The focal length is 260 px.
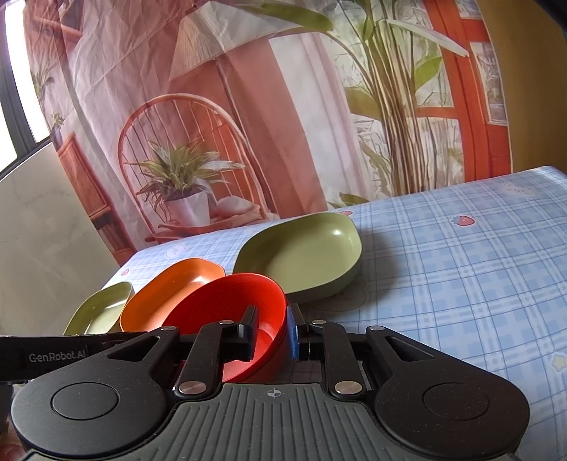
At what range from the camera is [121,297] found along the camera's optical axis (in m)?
0.39

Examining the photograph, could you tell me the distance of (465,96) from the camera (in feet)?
0.97

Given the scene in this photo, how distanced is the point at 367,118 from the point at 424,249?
266mm

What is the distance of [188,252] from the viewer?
483mm

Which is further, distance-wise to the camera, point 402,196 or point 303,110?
point 303,110

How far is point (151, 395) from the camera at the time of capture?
0.05 metres

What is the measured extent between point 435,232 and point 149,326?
38.5 centimetres

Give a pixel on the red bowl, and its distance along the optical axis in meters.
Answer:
[230,304], 0.215 meters

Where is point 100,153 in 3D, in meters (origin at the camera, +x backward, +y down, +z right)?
(-0.631, -0.281, -0.506)

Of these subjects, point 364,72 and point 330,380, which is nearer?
point 330,380

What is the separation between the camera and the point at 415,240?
27.6 centimetres

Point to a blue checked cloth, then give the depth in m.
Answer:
(460,269), 0.211 m

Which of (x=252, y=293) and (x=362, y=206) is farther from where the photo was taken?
(x=362, y=206)

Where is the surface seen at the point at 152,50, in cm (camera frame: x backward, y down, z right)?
(-41.0, -42.5, -25.6)

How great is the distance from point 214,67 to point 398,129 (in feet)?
1.17

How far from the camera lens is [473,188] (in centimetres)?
31.4

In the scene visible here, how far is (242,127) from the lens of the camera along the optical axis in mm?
479

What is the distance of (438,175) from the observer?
403mm

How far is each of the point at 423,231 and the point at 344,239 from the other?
101 millimetres
